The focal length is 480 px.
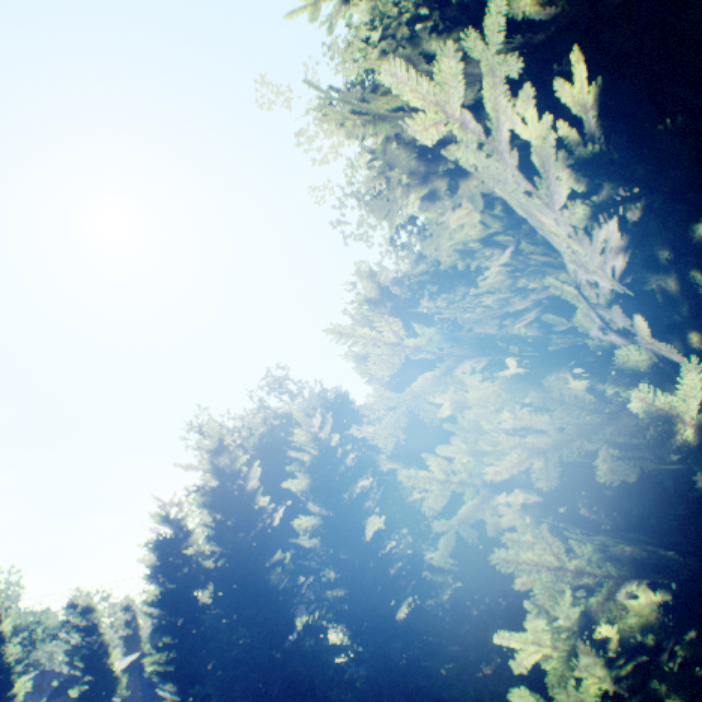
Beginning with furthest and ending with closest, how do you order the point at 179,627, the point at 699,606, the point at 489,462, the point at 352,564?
1. the point at 179,627
2. the point at 352,564
3. the point at 489,462
4. the point at 699,606

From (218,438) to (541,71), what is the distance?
2003cm

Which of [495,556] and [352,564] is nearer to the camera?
[495,556]

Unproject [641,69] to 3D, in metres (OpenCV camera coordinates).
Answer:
(2.77, -2.68, 4.80)

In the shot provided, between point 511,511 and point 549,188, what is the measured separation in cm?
429

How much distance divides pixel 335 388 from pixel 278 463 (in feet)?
29.6

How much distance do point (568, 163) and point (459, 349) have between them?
6.34 ft

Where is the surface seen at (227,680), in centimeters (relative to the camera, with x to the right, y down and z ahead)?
(-495, 1322, 1860)

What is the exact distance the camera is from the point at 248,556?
67.2 ft

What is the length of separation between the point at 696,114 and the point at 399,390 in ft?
43.2

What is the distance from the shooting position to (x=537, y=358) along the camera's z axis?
4947mm

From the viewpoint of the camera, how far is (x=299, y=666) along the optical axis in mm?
17385

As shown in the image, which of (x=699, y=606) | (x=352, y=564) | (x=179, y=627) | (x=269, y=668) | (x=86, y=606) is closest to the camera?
(x=699, y=606)

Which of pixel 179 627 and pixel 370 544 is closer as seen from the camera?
pixel 370 544

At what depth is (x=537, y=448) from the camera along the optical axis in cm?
461

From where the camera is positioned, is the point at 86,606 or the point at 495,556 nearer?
the point at 495,556

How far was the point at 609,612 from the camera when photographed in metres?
3.96

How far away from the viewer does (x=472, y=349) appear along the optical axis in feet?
16.5

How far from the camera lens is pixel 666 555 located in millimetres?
4099

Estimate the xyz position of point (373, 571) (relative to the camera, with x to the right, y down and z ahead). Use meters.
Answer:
(0.79, 8.02, 17.06)

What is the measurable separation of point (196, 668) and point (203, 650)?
88cm

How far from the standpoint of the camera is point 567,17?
15.5 feet

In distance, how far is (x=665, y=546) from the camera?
440 cm
